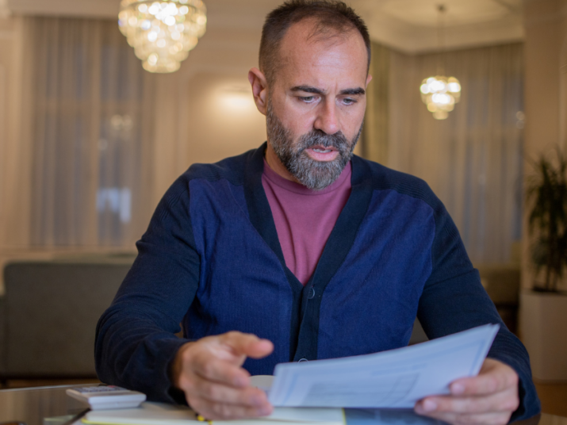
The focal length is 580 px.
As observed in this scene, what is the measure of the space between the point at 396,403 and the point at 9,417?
24.1 inches

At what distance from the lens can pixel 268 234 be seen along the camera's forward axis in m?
1.13

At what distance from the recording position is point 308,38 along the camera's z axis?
1.14 meters

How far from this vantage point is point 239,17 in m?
5.99

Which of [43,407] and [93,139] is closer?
[43,407]

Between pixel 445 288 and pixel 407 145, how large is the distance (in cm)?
598

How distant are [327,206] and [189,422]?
2.12ft

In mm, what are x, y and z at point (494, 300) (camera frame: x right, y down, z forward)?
(2057, 858, 5875)

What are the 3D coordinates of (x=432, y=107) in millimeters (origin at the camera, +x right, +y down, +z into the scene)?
(1412, -1000, 5670)

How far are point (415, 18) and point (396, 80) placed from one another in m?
0.73

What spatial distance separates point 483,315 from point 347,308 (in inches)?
9.6

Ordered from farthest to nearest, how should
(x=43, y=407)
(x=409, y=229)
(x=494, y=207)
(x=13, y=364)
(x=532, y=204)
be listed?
(x=494, y=207)
(x=532, y=204)
(x=13, y=364)
(x=409, y=229)
(x=43, y=407)

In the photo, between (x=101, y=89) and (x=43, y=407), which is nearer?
(x=43, y=407)

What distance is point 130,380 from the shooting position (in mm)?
813

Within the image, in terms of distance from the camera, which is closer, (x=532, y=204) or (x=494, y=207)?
(x=532, y=204)

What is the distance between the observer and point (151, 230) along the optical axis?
116 cm

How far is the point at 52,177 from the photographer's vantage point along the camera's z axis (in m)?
5.76

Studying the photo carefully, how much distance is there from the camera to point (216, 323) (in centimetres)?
113

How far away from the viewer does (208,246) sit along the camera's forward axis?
114 cm

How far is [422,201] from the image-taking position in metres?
1.21

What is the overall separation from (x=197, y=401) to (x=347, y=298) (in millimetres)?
459

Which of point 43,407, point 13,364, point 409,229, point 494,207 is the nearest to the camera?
point 43,407

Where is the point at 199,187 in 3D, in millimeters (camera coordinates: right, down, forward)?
(-173, -51, 1190)
